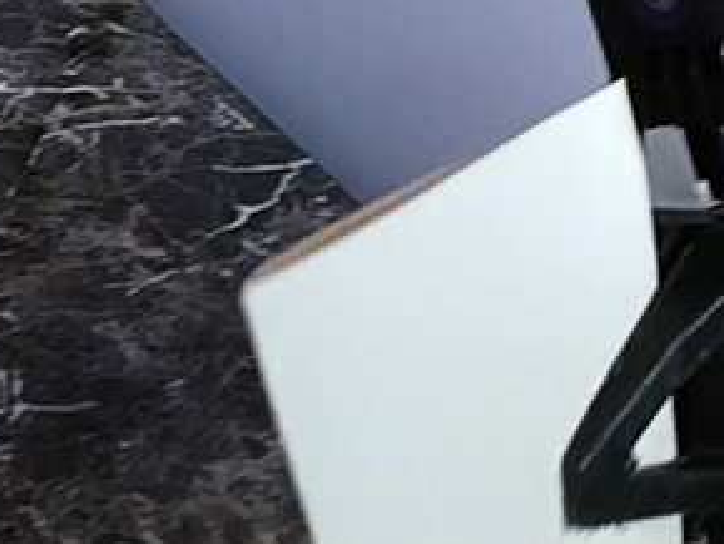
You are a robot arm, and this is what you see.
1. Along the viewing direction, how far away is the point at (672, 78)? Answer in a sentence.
Looking through the camera, the point at (672, 78) is about 183 millimeters away.
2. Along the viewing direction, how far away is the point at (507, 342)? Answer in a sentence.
Looking through the camera, the point at (507, 342) is about 126 millimeters away.
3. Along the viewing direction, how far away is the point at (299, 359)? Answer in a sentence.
Looking through the camera, the point at (299, 359) is about 94 millimeters away.
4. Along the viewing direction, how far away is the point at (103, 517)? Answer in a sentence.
Looking through the camera, the point at (103, 517) is about 383 millimeters away.
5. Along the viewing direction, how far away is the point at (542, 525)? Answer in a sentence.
Looking through the camera, the point at (542, 525) is about 137 millimeters away.
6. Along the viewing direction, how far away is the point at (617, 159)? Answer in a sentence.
Looking through the camera, the point at (617, 159) is about 155 millimeters away.
